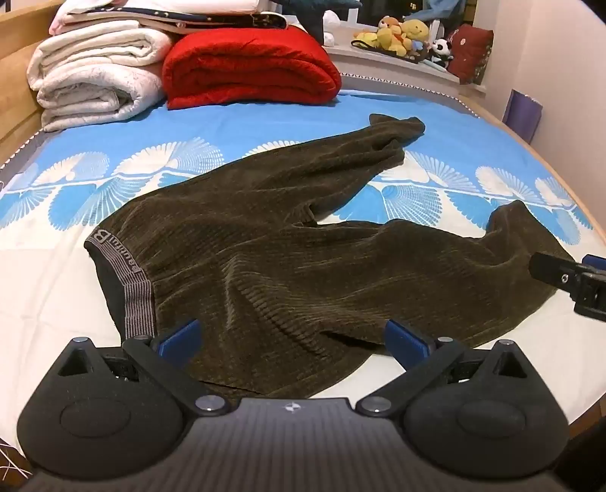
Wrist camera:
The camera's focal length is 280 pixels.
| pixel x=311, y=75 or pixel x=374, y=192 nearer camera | Pixel x=374, y=192. |
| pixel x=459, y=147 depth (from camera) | 72.5 cm. |
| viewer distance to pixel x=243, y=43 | 62.5 cm. |
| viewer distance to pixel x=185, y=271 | 33.7 cm. |
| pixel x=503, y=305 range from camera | 33.3 cm. |
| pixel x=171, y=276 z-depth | 33.2 cm. |
